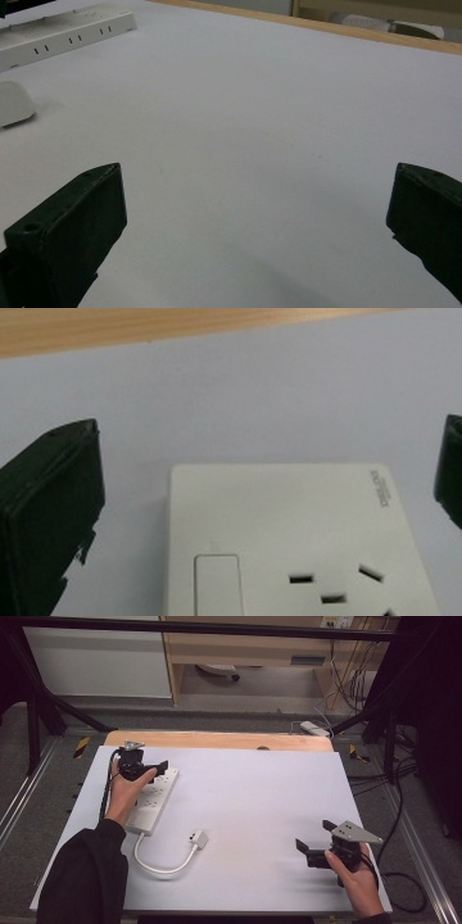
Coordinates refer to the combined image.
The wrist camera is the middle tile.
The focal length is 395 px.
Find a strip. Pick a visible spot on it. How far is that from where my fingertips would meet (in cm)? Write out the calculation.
Where the fingertips would meet: at (262, 439), depth ≈ 11.4 cm
Strip: at (298, 549), depth ≈ 13.0 cm
Forward = object depth - fingertip depth = 13.0 - 11.4 = 1.6 cm
Right of the fingertips ≈ 1.3 cm
Down from the fingertips ≈ 3.8 cm
Total distance = sqrt(forward^2 + right^2 + down^2) = sqrt(1.6^2 + 1.3^2 + 3.8^2) = 4.3 cm
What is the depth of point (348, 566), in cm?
12.8
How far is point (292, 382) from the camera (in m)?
0.211
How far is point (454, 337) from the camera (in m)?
0.251
